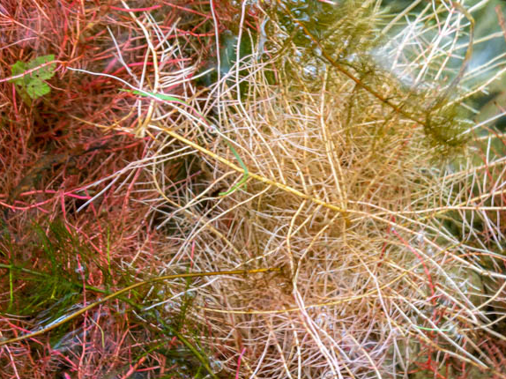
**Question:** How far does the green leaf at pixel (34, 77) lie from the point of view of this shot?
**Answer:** approx. 15.4 inches

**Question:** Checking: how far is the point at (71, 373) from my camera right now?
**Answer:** approx. 14.8 inches

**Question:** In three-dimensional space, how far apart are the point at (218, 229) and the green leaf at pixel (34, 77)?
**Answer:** approx. 5.5 inches

